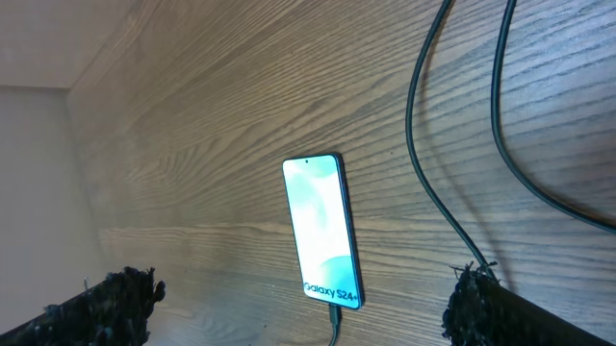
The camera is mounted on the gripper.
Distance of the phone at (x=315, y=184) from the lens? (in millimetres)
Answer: Roughly 316 millimetres.
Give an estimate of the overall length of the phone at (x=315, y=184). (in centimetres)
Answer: Best guess, 15.5 centimetres.
